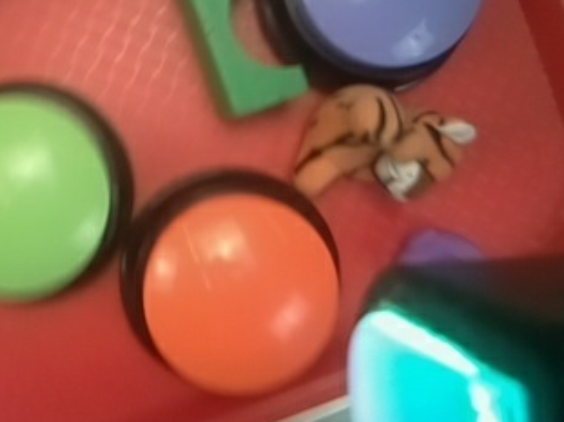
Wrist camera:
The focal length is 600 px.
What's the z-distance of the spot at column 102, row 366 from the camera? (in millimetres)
246 millimetres

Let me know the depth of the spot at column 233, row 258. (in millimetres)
221 millimetres

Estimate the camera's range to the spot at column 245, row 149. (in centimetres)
24.9 centimetres

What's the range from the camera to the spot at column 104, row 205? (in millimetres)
215 millimetres

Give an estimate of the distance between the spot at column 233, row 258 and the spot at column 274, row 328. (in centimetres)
3.0 centimetres

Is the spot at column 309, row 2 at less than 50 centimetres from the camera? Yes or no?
yes

